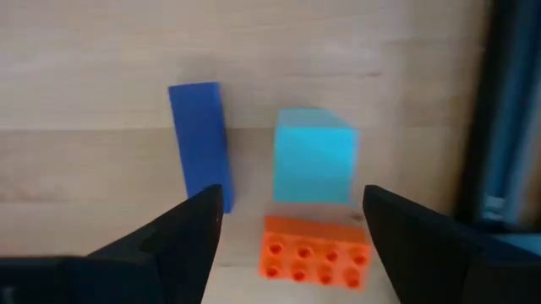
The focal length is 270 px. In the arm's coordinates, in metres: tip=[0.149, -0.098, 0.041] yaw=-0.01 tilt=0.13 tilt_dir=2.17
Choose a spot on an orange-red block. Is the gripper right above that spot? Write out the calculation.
Orange-red block: pixel (314, 248)
Where the gripper would land: (295, 195)
Error right in the picture: about 0.011 m
Error up in the picture: about -0.047 m
Picture right, in the arm's axes = (cos(yaw), sin(yaw)) = (cos(-0.01), sin(-0.01)) = (1.000, -0.010)
Picture up, in the arm's axes = (-sin(yaw), cos(yaw)) = (0.010, 1.000)
Move = error right * picture right + error up * picture up = 0.011 * (1.000, -0.010) + (-0.047) * (0.010, 1.000) = (0.011, -0.047) m
New position = tip + move = (0.149, -0.098) + (0.011, -0.047) = (0.160, -0.145) m
Length of the move = sqrt(0.011^2 + (-0.047)^2) = 0.048 m
Lined up (within 0.02 m)? 0.048 >= 0.02, so no
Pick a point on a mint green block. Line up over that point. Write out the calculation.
Mint green block: pixel (312, 166)
Where the gripper would land: (295, 195)
Error right in the picture: about 0.006 m
Error up in the picture: about 0.012 m
Picture right, in the arm's axes = (cos(yaw), sin(yaw)) = (cos(-0.01), sin(-0.01)) = (1.000, -0.010)
Picture up, in the arm's axes = (-sin(yaw), cos(yaw)) = (0.010, 1.000)
Move = error right * picture right + error up * picture up = 0.006 * (1.000, -0.010) + 0.012 * (0.010, 1.000) = (0.006, 0.012) m
New position = tip + move = (0.149, -0.098) + (0.006, 0.012) = (0.155, -0.086) m
Length of the move = sqrt(0.006^2 + 0.012^2) = 0.013 m
Lined up before the move (within 0.02 m)? 0.013 < 0.02, so yes
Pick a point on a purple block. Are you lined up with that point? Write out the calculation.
Purple block: pixel (199, 144)
Where the gripper would land: (295, 195)
Error right in the picture: about -0.049 m
Error up in the picture: about 0.012 m
Picture right, in the arm's axes = (cos(yaw), sin(yaw)) = (cos(-0.01), sin(-0.01)) = (1.000, -0.010)
Picture up, in the arm's axes = (-sin(yaw), cos(yaw)) = (0.010, 1.000)
Move = error right * picture right + error up * picture up = -0.049 * (1.000, -0.010) + 0.012 * (0.010, 1.000) = (-0.049, 0.012) m
New position = tip + move = (0.149, -0.098) + (-0.049, 0.012) = (0.100, -0.086) m
Length of the move = sqrt((-0.049)^2 + 0.012^2) = 0.050 m
Lined up (within 0.02 m)? 0.050 >= 0.02, so no
